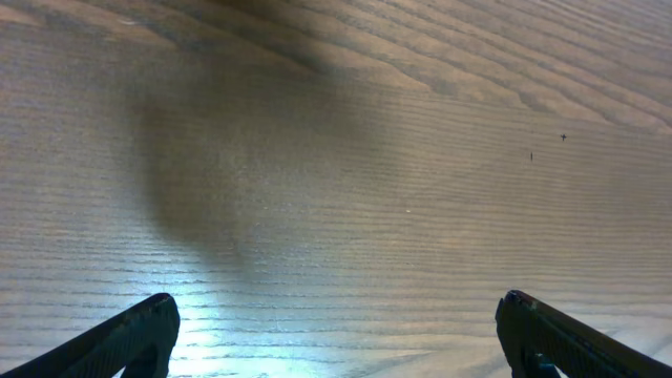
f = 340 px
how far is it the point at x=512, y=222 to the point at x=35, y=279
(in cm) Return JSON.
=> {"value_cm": 29.8}
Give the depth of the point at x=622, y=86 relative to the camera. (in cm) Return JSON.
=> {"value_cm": 30.0}
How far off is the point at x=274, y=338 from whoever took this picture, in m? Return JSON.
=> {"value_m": 0.202}
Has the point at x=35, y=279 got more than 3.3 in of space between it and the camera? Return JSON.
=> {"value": true}
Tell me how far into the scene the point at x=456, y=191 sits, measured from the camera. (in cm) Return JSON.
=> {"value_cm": 24.3}
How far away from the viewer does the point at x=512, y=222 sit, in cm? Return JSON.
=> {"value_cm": 26.0}
